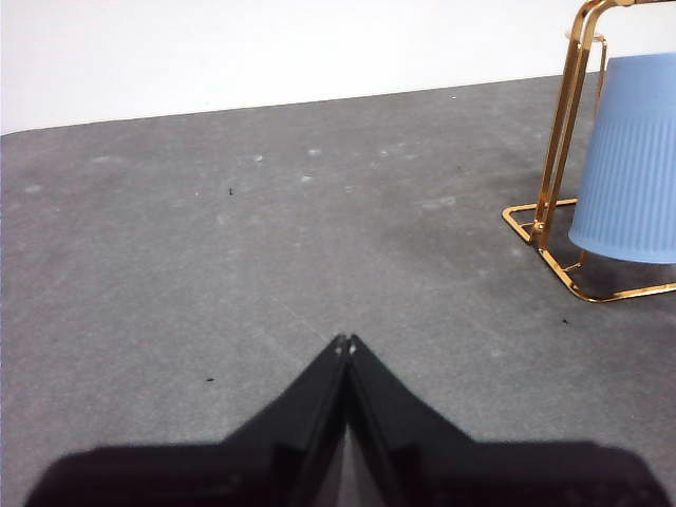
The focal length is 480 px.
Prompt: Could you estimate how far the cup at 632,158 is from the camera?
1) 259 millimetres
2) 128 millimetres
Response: 1)

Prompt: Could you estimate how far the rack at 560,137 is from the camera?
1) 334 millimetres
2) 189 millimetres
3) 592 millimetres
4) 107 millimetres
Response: 1)

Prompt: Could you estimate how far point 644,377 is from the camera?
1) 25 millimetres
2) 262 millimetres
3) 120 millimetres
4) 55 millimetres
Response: 2)

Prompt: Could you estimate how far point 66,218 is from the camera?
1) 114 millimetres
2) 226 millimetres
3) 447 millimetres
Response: 3)

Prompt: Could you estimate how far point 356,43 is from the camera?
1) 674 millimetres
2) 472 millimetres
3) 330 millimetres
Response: 1)

